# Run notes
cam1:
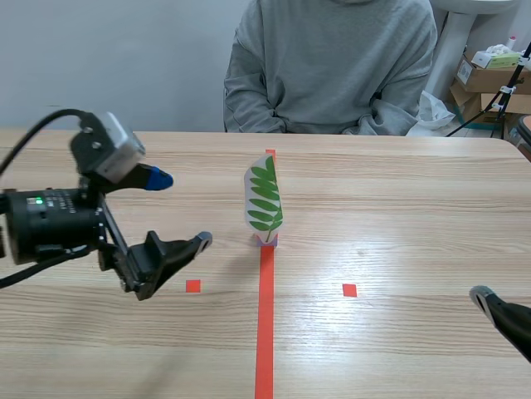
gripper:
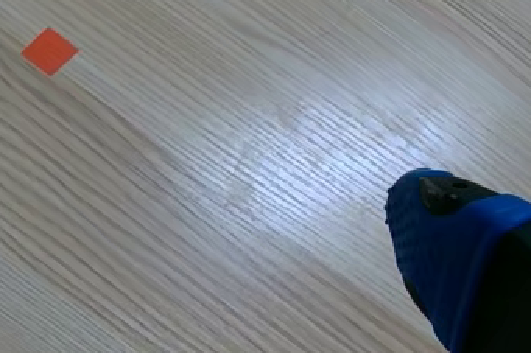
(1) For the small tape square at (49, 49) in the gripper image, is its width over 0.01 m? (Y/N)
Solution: Y.
